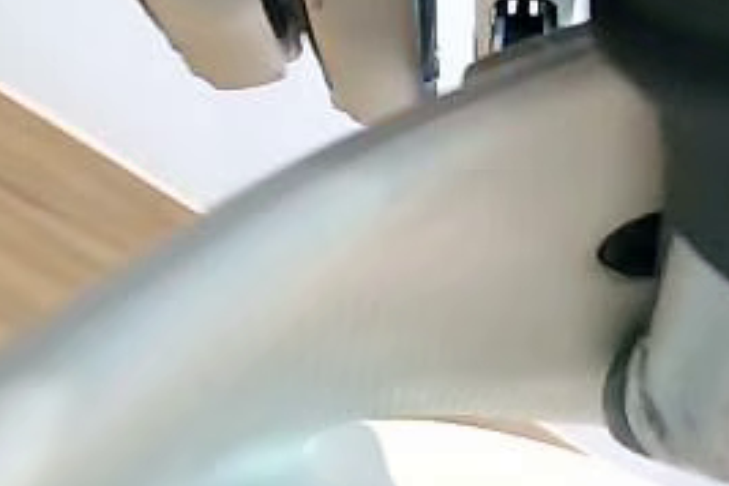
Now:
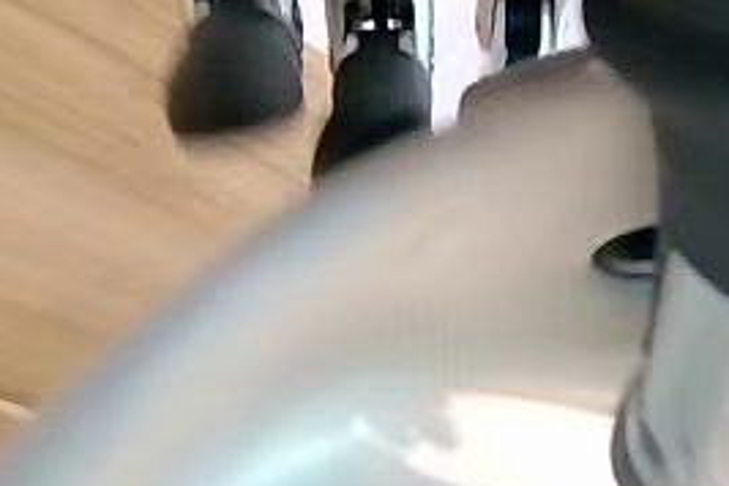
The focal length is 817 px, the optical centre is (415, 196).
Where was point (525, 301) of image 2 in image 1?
moved
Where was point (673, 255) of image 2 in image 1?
on the gripper
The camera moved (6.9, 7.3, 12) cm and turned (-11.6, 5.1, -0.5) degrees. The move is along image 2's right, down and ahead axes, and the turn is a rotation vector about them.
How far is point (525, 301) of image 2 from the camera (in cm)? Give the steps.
Same point in image 1: it moved, so can't triangulate
Depth ≈ 9.0 cm
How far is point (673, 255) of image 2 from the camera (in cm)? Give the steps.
Same point in image 1: it moves with the camera, so can't triangulate
Depth ≈ 5.8 cm
